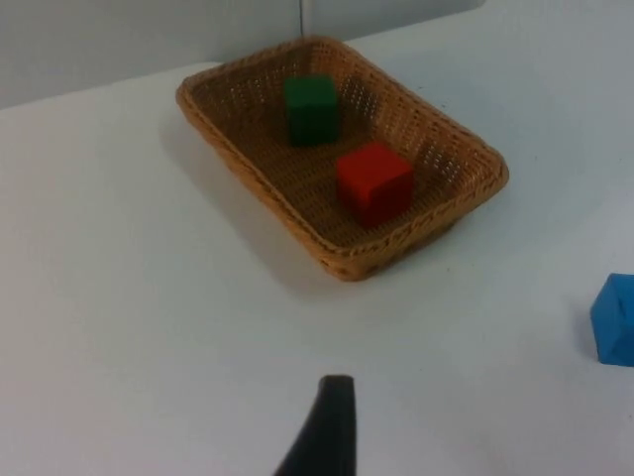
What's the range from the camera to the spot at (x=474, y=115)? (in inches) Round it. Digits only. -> 27
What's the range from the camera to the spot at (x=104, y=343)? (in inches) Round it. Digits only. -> 19
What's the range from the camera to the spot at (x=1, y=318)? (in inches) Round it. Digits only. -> 19
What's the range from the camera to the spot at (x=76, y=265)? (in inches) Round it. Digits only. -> 21
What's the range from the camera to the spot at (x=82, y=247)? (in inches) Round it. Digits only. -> 22
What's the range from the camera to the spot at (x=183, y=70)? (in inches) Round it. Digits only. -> 29
